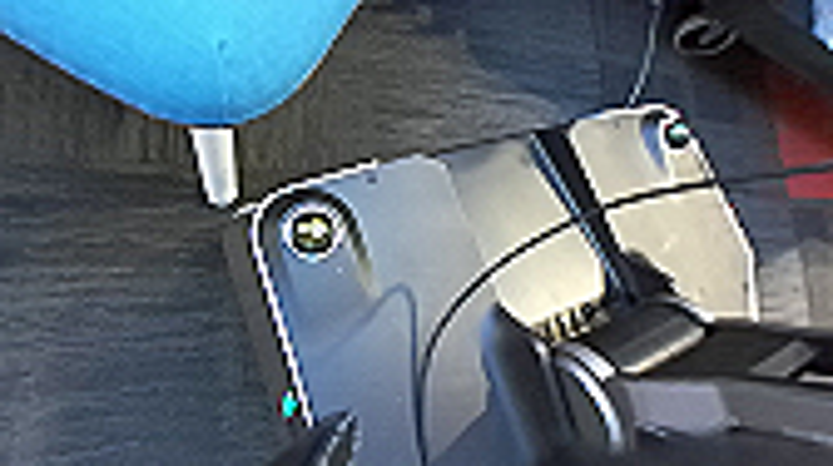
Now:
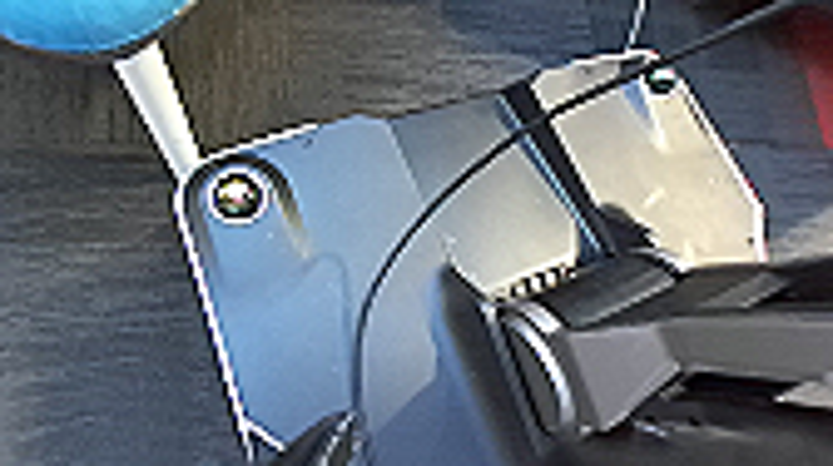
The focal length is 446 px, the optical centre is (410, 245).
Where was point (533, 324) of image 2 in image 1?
[587, 368]
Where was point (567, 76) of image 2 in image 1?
[599, 128]
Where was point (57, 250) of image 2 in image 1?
[84, 271]
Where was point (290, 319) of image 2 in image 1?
[360, 354]
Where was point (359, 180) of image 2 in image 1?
[418, 221]
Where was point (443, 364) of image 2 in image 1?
[497, 398]
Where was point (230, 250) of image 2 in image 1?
[305, 284]
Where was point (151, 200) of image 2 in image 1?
[183, 222]
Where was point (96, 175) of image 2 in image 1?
[129, 194]
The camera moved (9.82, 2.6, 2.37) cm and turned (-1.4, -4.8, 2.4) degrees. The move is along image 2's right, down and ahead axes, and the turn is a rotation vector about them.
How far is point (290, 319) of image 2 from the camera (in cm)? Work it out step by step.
Same point in image 1: (360, 354)
Lens distortion: small
With the camera's turn undone = (360, 354) rotated by (1.4, 4.8, -2.4) degrees = (402, 343)
Disparity in x = 402 - 290 = 112 px
Pixels from centre = 402 - 410 = -8 px
Depth = (focal length · move right - pixels from centre · move ahead) / disparity = (446 · 9.82 - (-8) · 2.37) / 112 = (4379.72 - (-18.96)) / 112 = 4398.68 / 112 = 39.3 cm
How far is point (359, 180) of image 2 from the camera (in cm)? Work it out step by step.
Same point in image 1: (418, 221)
Lens distortion: small
With the camera's turn undone = (418, 221) rotated by (1.4, 4.8, -2.4) degrees = (454, 209)
Disparity in x = 454 - 359 = 95 px
Pixels from centre = 454 - 410 = 44 px
Depth = (focal length · move right - pixels from centre · move ahead) / disparity = (446 · 9.82 - 44 · 2.37) / 95 = (4379.72 - 104.28) / 95 = 4275.44 / 95 = 45.0 cm
